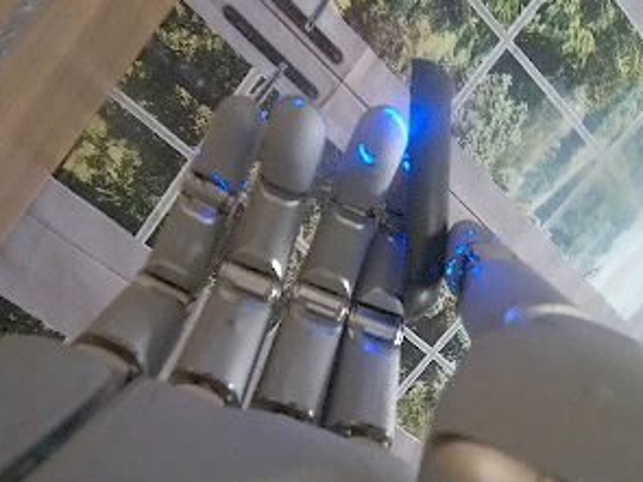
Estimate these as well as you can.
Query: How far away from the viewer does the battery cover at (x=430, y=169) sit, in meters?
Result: 0.13 meters
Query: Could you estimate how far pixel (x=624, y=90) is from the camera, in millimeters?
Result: 582 millimeters
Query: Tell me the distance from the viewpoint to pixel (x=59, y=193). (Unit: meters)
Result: 0.57 meters
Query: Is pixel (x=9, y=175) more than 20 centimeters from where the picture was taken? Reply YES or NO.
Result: YES
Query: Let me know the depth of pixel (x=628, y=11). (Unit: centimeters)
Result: 56 centimeters
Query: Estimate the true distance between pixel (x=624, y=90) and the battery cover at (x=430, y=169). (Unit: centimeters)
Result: 59 centimeters
